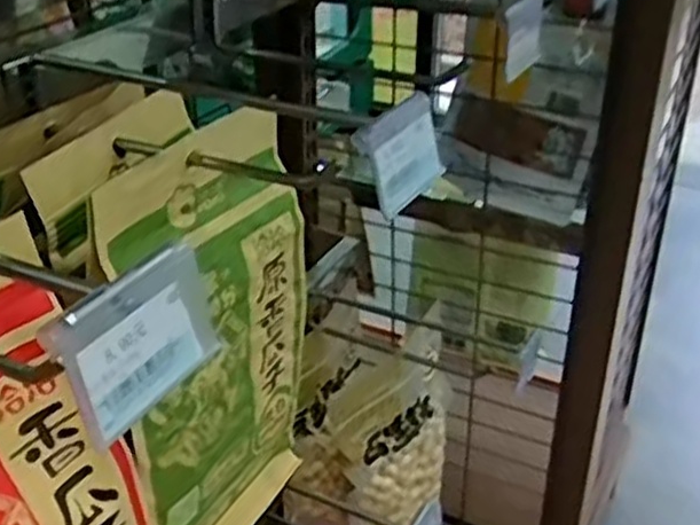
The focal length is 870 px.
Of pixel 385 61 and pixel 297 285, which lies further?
pixel 385 61

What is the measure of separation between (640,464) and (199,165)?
115.1 cm

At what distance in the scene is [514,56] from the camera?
0.435 meters

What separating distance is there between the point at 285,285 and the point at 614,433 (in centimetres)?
93.9

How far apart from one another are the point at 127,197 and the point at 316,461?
1.583ft

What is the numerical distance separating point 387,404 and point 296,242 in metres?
0.307

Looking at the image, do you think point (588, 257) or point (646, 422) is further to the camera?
point (646, 422)

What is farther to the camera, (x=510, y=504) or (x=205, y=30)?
(x=510, y=504)

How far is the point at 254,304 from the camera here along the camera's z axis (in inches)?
17.84

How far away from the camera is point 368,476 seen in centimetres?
74.2

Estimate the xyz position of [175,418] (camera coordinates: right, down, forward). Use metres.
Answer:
(-0.084, 0.075, 0.418)

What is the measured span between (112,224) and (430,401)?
51.2cm

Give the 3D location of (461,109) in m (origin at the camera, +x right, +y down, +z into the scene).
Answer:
(0.105, -0.145, 0.826)

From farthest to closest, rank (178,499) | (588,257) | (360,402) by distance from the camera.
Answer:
(588,257)
(360,402)
(178,499)

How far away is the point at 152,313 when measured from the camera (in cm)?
22.0

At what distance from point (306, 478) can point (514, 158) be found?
35.6cm

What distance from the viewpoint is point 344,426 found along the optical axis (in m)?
0.720

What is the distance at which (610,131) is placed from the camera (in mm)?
721

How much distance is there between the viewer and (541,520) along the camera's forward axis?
1002mm

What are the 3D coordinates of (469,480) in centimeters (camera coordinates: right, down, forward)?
(14.0, 25.6, 101.2)

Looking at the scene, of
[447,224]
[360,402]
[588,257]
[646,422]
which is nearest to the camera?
[360,402]

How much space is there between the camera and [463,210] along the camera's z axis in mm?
918

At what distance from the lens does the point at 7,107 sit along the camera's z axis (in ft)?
1.367
